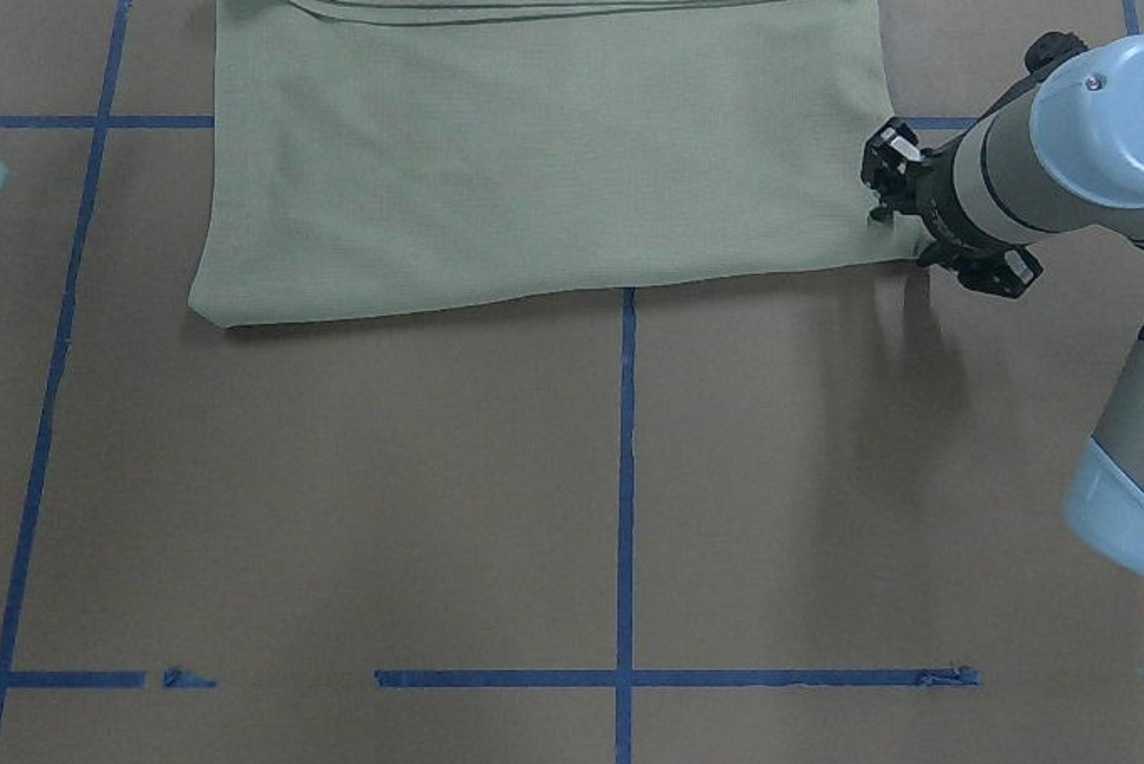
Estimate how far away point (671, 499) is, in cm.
79.6
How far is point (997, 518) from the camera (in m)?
0.80
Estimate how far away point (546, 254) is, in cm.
83.3
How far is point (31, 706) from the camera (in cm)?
74.5
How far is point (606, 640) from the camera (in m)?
0.77
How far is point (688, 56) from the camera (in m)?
0.91
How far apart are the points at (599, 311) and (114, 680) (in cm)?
39.7
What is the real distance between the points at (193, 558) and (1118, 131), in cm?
63.1
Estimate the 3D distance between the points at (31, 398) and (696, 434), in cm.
46.6
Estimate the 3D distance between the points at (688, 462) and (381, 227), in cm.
27.5
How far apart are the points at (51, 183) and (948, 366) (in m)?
0.67
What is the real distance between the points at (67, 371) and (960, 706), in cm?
64.8
